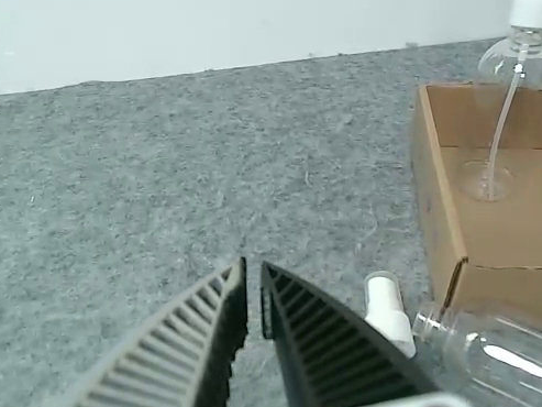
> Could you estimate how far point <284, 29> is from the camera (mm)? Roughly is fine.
413 mm, roughly.
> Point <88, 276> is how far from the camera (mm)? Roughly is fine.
It's 269 mm away.
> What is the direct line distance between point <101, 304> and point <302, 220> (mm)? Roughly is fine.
My estimate is 114 mm.
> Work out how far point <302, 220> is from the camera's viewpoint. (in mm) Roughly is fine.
Approximately 281 mm.
